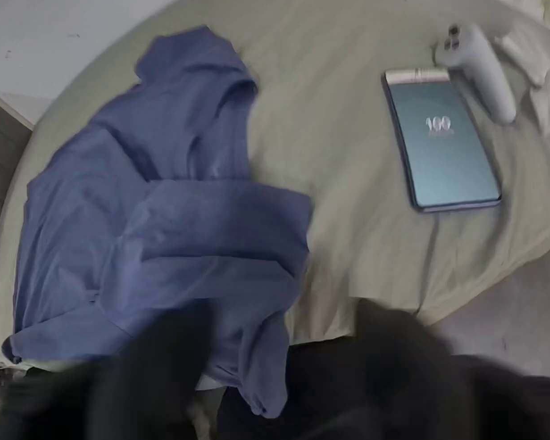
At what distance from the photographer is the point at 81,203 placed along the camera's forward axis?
0.311 m

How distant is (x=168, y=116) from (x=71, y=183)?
0.231m

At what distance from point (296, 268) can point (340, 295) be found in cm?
3.8

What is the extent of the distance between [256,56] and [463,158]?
0.289m

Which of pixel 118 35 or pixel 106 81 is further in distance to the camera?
pixel 118 35

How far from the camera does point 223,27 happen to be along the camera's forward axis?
0.382 m

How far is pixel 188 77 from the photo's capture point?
327 mm

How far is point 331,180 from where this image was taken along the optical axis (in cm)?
20.6

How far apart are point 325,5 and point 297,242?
1.303 feet

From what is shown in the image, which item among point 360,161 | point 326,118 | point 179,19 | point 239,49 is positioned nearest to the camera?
point 360,161

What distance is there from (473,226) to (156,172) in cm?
32.3

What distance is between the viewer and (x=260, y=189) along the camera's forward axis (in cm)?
19.8

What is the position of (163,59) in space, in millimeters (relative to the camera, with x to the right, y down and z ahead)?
(-211, -294, 378)

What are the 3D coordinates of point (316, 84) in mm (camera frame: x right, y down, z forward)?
(46, -149, 250)

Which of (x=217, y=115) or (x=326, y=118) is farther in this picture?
(x=217, y=115)

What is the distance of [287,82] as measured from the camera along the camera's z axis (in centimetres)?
26.5

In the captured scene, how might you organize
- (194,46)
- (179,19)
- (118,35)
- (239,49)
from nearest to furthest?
(239,49) → (194,46) → (179,19) → (118,35)

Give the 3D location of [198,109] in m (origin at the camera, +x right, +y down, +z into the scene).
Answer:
(-0.097, -0.137, 0.289)

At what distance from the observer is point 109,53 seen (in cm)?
66.4

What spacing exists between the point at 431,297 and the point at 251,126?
23.0cm

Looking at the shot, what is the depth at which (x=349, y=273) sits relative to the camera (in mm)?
177

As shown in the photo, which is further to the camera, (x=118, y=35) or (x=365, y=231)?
(x=118, y=35)

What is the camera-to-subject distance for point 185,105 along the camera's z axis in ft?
0.993
